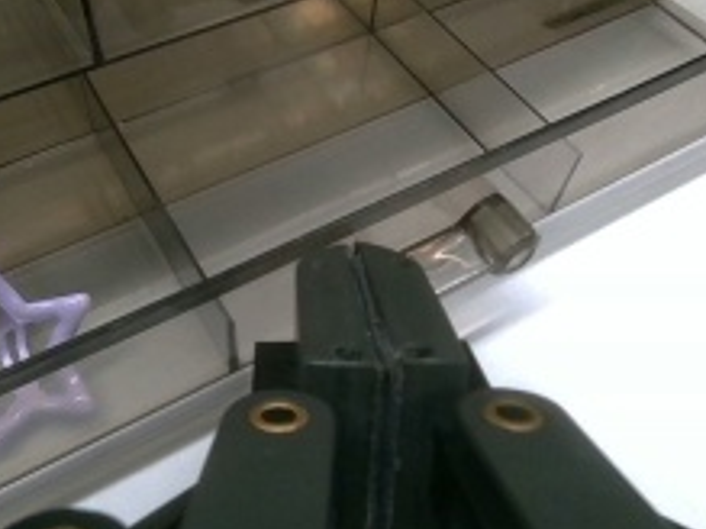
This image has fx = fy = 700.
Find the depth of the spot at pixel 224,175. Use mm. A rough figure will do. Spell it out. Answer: one hundred forty-six millimetres
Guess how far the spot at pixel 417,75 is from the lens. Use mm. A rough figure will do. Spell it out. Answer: one hundred seventy-one millimetres
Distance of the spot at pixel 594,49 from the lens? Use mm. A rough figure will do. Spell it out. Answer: one hundred eighty-four millimetres
